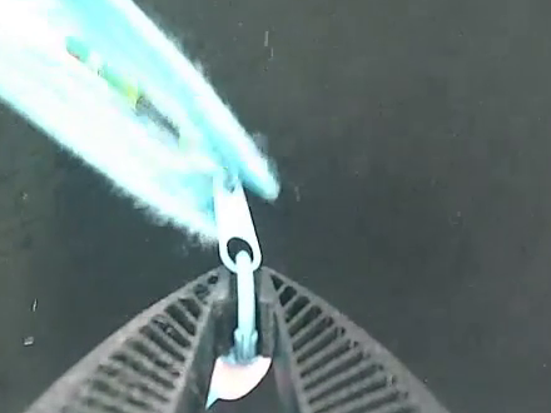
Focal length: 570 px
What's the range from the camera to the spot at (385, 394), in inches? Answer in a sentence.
From the viewpoint of this photo, the spot at (385, 394) is 3.6 in away.
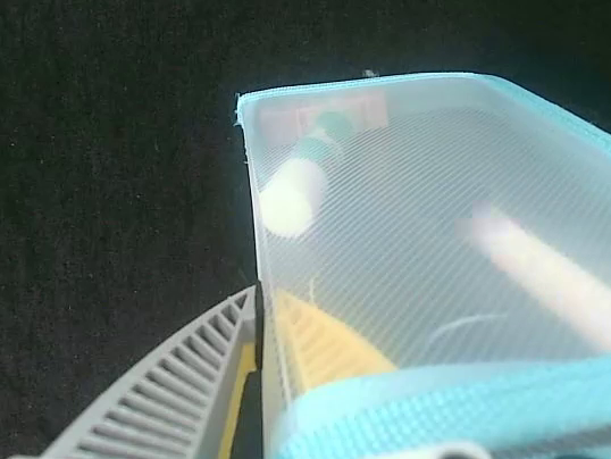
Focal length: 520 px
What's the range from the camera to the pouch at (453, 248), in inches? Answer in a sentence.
From the viewpoint of this photo, the pouch at (453, 248) is 7.9 in away.
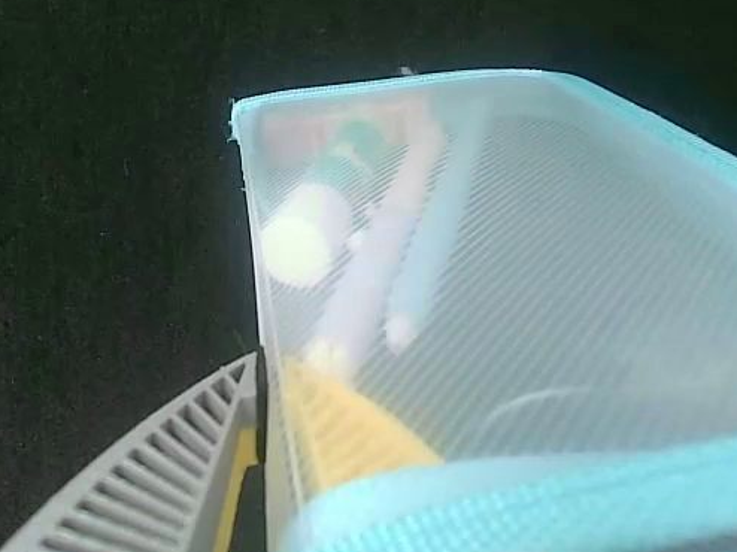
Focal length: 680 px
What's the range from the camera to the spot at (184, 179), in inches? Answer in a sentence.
From the viewpoint of this photo, the spot at (184, 179) is 9.6 in away.
